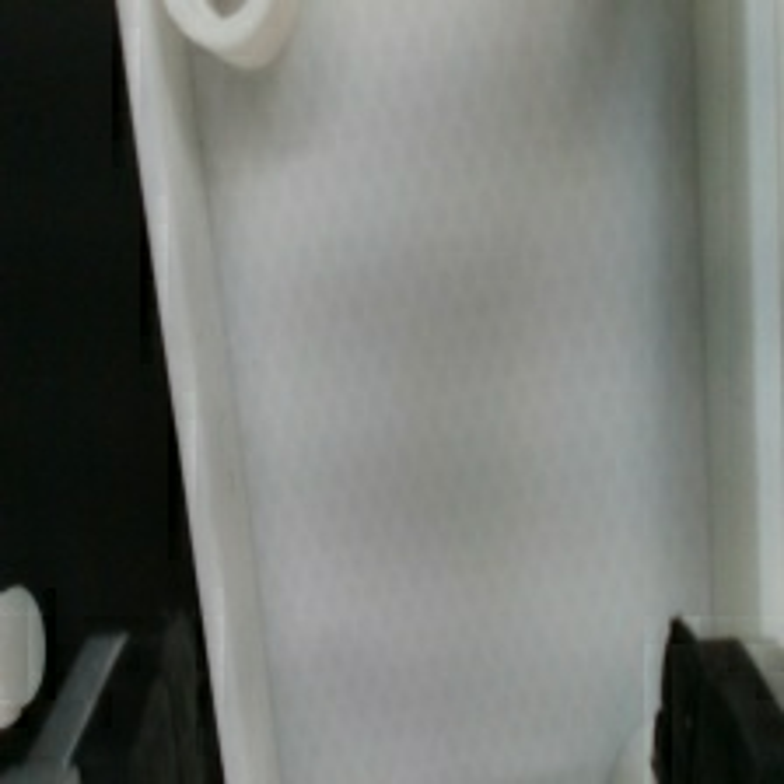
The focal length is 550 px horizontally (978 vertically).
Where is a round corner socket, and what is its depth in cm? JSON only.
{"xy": [250, 36], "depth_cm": 13.7}
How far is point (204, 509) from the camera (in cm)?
14.8
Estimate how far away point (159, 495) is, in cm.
17.4
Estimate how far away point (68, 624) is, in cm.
18.0
